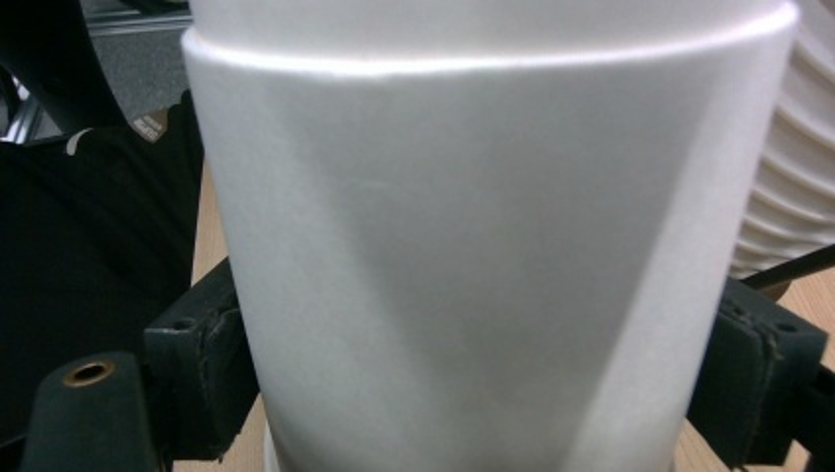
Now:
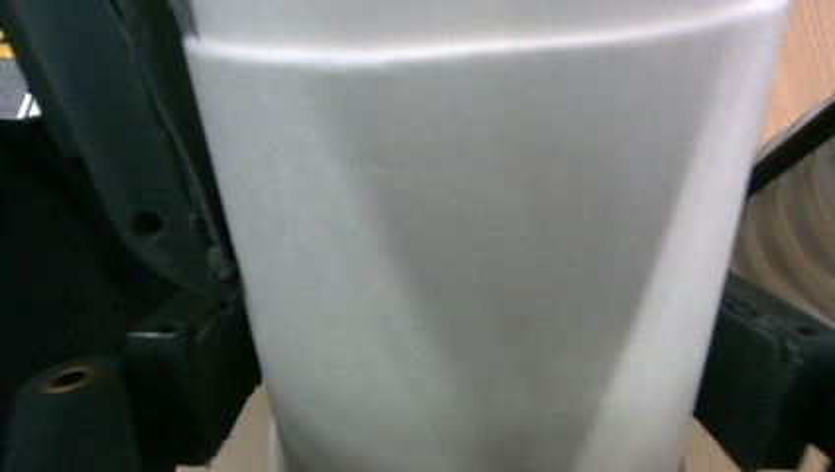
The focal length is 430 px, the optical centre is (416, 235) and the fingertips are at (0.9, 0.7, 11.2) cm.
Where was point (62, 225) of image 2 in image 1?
[58, 221]
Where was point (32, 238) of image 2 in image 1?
[32, 232]
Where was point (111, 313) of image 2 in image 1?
[112, 298]
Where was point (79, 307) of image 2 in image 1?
[79, 291]
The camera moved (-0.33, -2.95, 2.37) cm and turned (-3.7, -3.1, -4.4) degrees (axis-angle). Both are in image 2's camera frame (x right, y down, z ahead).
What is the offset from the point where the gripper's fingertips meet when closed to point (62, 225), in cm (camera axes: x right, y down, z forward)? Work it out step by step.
Match in image 1: (58, 221)
Lens distortion: small
Without the rotation = (58, 221) rotated by (3.7, 3.1, 4.4) degrees = (97, 169)
Parallax in y = 169 − 225 = -56 px
Pixels from centre = 169 − 235 = -66 px
Depth = (focal length × move down − pixels from centre × move ahead) / parallax = (430 × (-2.95) − (-66) × 2.37) / (-56) = (-1268.5 − (-156.42)) / (-56) = -1112.08 / (-56) = 19.9 cm
Right of the camera ≈ -16.6 cm
Down from the camera ≈ -0.5 cm
Offset = (right, down, depth) − fingertips = (-16.6, -0.5, 19.9) − (0.9, 0.7, 11.2) = (-17.5, -1.2, 8.7) cm
If I closed now, would that point be between the fingertips? no
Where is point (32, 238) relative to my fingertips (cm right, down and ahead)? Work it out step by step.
Match in image 1: (32, 232)
Lens distortion: small
Without the rotation = (32, 232) rotated by (3.7, 3.1, 4.4) degrees = (73, 178)
Parallax in y = 178 − 238 = -60 px
Pixels from centre = 178 − 235 = -57 px
Depth = (focal length × move down − pixels from centre × move ahead) / parallax = (430 × (-2.95) − (-57) × 2.37) / (-60) = (-1268.5 − (-135.09)) / (-60) = -1133.41 / (-60) = 18.9 cm
Right of the camera ≈ -17.1 cm
Down from the camera ≈ 0.2 cm
Offset = (right, down, depth) − fingertips = (-17.1, 0.2, 18.9) − (0.9, 0.7, 11.2) = (-18.0, -0.5, 7.7) cm
If I closed now, would that point be between the fingertips? no
